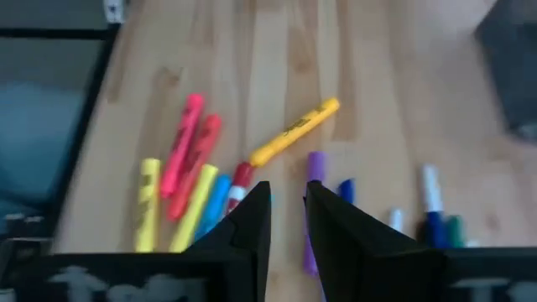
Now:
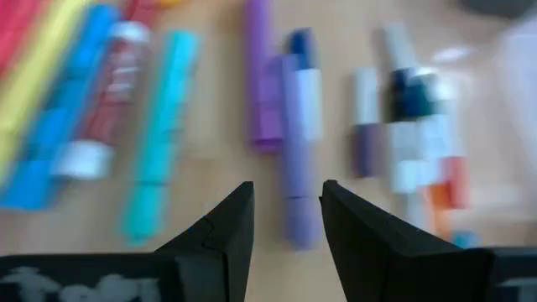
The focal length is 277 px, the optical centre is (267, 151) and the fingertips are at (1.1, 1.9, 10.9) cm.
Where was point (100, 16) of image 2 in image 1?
[222, 184]
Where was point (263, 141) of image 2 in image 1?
[309, 263]
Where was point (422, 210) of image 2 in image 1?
out of view
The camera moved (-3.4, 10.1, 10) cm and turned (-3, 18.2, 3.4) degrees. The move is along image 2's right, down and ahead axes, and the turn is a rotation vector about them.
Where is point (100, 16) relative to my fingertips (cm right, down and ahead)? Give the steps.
Same point in image 1: (222, 184)
Lens distortion: small
Without the rotation = (222, 184) rotated by (3, -18.2, -3.4) degrees = (126, 178)
Parallax in y = 178 - 16 = 162 px
Pixels from centre = 178 - 151 = 27 px
Depth = (focal length * move down - pixels from centre * move ahead) / parallax = (277 * 10.1 - 27 * 10) / 162 = (2797.7 - 270) / 162 = 2527.7 / 162 = 15.6 cm
Right of the camera ~ -9.6 cm
Down from the camera ~ -7.7 cm
Offset = (right, down, depth) - fingertips = (-9.6, -7.7, 15.6) - (1.1, 1.9, 10.9) = (-10.7, -9.6, 4.7) cm
Is that point where the fingertips would close? no
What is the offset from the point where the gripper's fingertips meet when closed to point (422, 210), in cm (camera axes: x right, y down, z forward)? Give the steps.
Same point in image 1: out of view, so can't triangulate
Depth ~ 18.0 cm
Right of the camera = (x - centre x) * depth / focal length = (422 - 267) * 18.0 / 277 = 10.1 cm
Down from the camera = (y - centre y) * depth / focal length = (210 - 151) * 18.0 / 277 = 3.8 cm
Offset = (right, down, depth) - fingertips = (10.1, 3.8, 18.0) - (1.1, 1.9, 10.9) = (9.0, 1.9, 7.1) cm
Is that point where the fingertips would close? no
